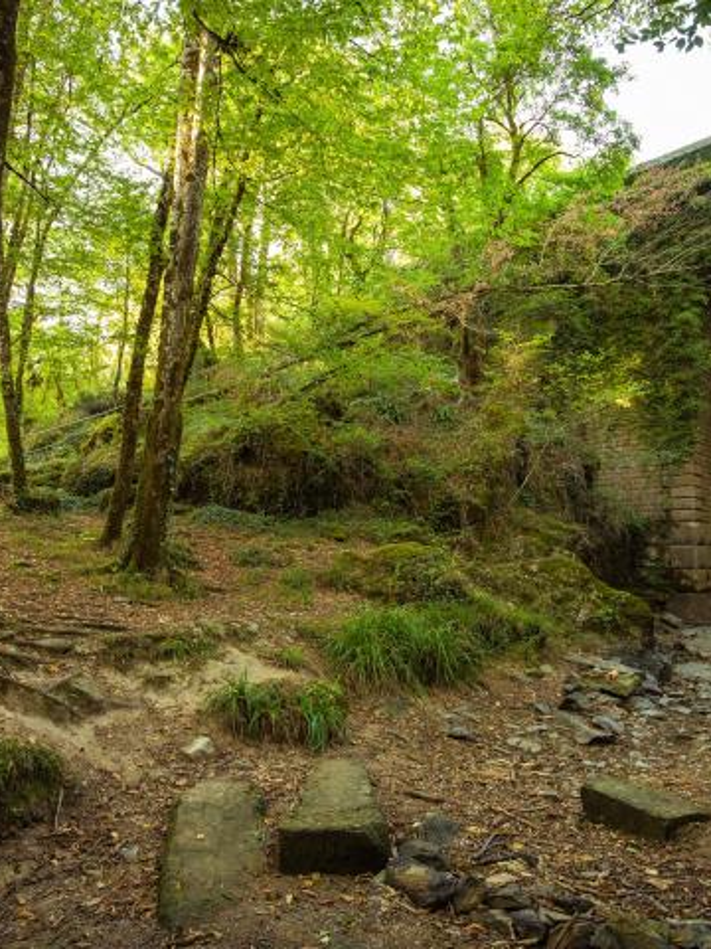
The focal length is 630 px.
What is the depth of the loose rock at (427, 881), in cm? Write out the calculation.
Edge pixels: (384, 871), (457, 895)
Physical span ≈ 33.3 cm
Span in pixels = √((457 − 384)² + (895 − 871)²) = 77 px
Depth = focal length × physical span / span in pixels = 630 × 33.3 / 77 = 272.5 cm
